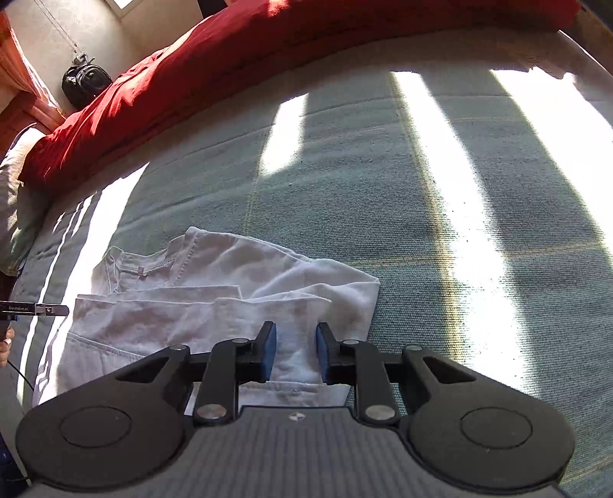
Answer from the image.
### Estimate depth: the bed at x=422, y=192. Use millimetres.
~197 millimetres.

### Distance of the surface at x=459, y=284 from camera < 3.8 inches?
No.

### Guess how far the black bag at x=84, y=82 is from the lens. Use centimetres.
~107.2 centimetres.

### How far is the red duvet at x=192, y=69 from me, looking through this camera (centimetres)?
~41.9 centimetres.

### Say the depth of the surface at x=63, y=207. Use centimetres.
~68.8 centimetres.

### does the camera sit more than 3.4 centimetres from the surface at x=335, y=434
Yes.

